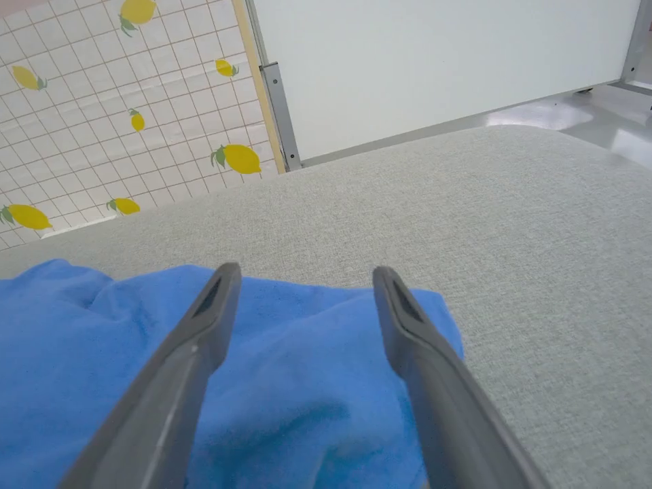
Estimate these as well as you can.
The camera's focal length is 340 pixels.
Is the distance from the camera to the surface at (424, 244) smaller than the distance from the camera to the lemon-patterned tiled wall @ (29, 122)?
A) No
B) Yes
B
